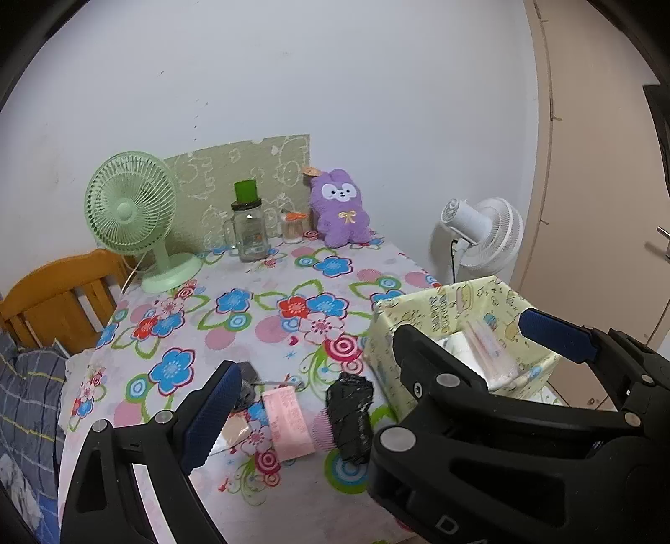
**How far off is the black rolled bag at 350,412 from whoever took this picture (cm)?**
23.8 centimeters.

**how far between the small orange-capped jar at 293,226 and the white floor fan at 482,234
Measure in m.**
0.588 meters.

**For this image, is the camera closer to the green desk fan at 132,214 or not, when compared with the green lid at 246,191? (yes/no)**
Yes.

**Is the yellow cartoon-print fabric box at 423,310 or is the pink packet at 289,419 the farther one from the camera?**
The yellow cartoon-print fabric box.

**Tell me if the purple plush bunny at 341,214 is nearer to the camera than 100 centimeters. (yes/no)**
Yes.

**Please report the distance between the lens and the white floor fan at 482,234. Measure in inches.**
28.7 inches.

